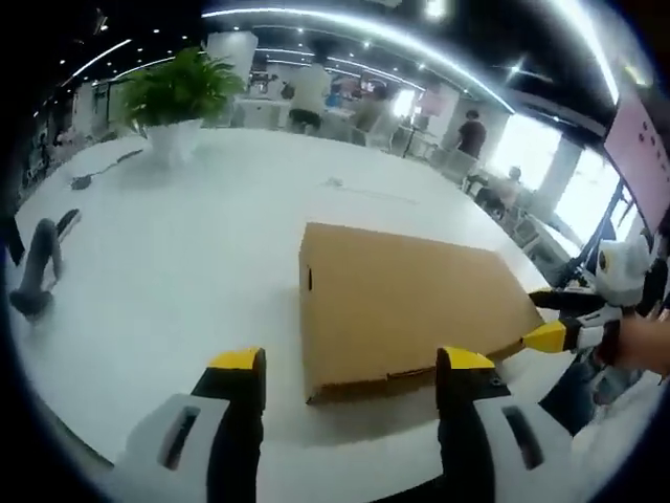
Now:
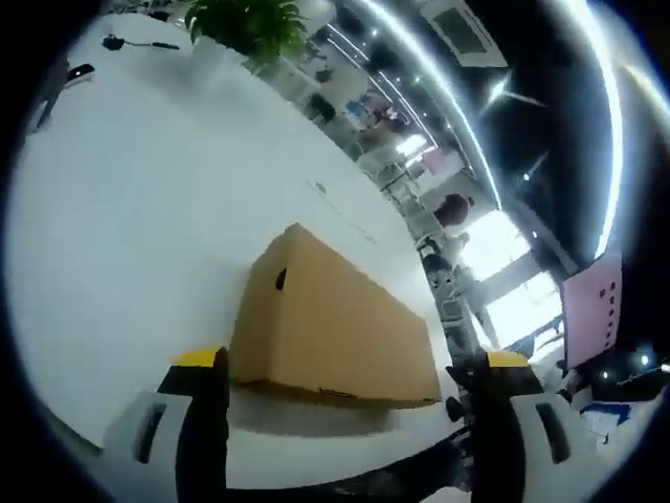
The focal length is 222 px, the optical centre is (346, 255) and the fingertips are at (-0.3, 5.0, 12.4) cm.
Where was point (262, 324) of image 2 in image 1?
[309, 331]
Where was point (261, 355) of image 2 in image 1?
[312, 363]
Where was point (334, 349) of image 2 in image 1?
[392, 325]
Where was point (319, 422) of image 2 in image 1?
[417, 410]
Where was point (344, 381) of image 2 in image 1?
[416, 356]
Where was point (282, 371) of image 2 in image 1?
[333, 371]
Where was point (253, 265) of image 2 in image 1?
[299, 281]
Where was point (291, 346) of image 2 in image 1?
[338, 341]
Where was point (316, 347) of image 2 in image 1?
[369, 331]
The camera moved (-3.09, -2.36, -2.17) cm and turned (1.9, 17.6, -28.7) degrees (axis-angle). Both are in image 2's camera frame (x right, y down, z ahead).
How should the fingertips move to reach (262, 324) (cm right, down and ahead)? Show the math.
In image 1: (309, 331)
Lens distortion: small
Without the rotation = (309, 331) rotated by (-1.9, -17.6, 28.7) degrees = (194, 300)
Parallax in x = 194 - 262 = -68 px
Pixels from centre = 194 - 346 = -152 px
Depth = (focal length * move right - pixels from centre * move ahead) / parallax = (222 * (-3.09) - (-152) * (-2.17)) / (-68) = (-685.98 - 329.84) / (-68) = -1015.82 / (-68) = 14.9 cm
Right of the camera ≈ -6.3 cm
Down from the camera ≈ 5.1 cm
Offset = (right, down, depth) - fingertips = (-6.3, 5.1, 14.9) - (-0.3, 5.0, 12.4) = (-6.0, 0.1, 2.5) cm
If I closed now, would that point be between the fingertips? no
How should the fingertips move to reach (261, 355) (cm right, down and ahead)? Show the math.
In image 1: (312, 363)
Lens distortion: noticeable, but triangulation still works here
Without the rotation = (312, 363) rotated by (-1.9, -17.6, 28.7) degrees = (177, 335)
Parallax in x = 177 - 261 = -84 px
Pixels from centre = 177 - 346 = -169 px
Depth = (focal length * move right - pixels from centre * move ahead) / parallax = (222 * (-3.09) - (-169) * (-2.17)) / (-84) = (-685.98 - 366.73) / (-84) = -1052.71 / (-84) = 12.5 cm
Right of the camera ≈ -5.5 cm
Down from the camera ≈ 6.5 cm
Offset = (right, down, depth) - fingertips = (-5.5, 6.5, 12.5) - (-0.3, 5.0, 12.4) = (-5.2, 1.5, 0.1) cm
If I closed now, would that point be between the fingertips? no
